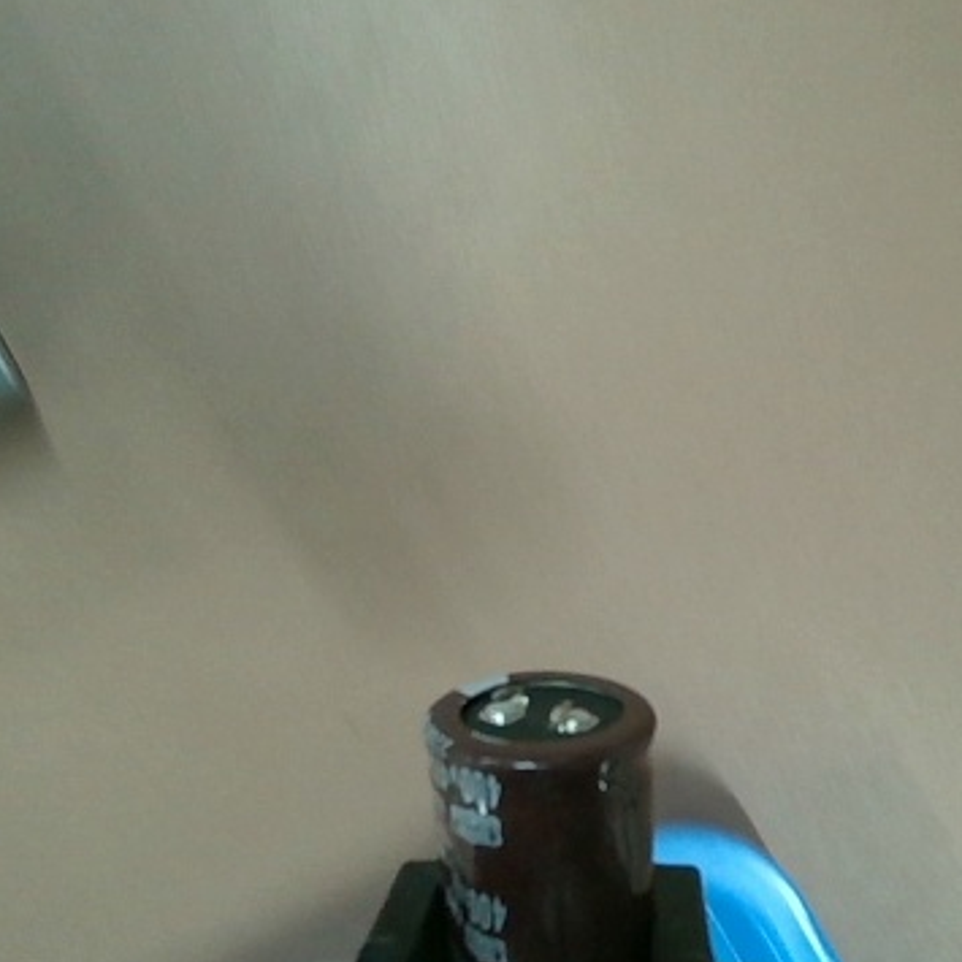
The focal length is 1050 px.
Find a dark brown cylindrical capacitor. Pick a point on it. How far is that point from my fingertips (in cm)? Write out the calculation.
Where the fingertips would meet: pixel (547, 961), depth: about 16.4 cm
Dark brown cylindrical capacitor: pixel (543, 944), depth: about 13.3 cm
Ahead = object depth - fingertip depth = 13.3 - 16.4 = -3.1 cm
Right of the fingertips: about 0.1 cm
Down from the fingertips: about -1.4 cm
Distance = sqrt(ahead^2 + right^2 + down^2) = sqrt((-3.1)^2 + 0.1^2 + (-1.4)^2) = 3.4 cm
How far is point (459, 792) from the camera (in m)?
0.132
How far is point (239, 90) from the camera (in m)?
0.269
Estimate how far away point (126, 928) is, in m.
0.287
